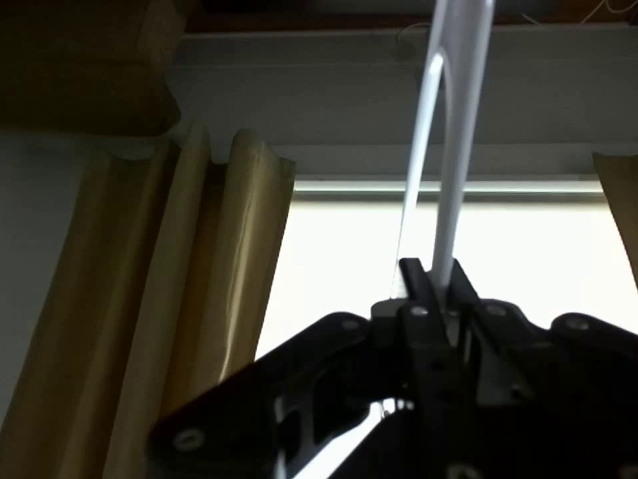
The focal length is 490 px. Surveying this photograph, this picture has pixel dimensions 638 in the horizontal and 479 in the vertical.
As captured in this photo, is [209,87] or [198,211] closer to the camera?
[198,211]

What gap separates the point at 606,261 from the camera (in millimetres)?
1139

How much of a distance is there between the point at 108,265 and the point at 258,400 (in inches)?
46.83

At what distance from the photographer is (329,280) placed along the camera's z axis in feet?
3.957

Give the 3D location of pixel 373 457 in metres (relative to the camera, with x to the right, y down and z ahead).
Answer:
(0.009, 0.037, 0.082)

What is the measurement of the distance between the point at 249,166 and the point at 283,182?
0.118 meters

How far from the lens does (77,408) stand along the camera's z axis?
40.56 inches

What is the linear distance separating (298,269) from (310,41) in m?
0.863

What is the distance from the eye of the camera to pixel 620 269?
3.688 feet

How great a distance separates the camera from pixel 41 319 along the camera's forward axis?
111.9cm

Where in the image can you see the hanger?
(462,99)

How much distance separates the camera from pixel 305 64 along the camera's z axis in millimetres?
1608

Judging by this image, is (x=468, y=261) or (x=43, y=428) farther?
(x=468, y=261)

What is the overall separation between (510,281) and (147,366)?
83.5 cm

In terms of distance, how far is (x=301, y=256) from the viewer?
1243mm

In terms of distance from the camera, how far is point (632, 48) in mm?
1457

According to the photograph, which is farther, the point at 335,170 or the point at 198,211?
the point at 335,170

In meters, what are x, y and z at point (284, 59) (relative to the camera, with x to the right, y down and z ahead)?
(-0.113, -0.599, 1.631)
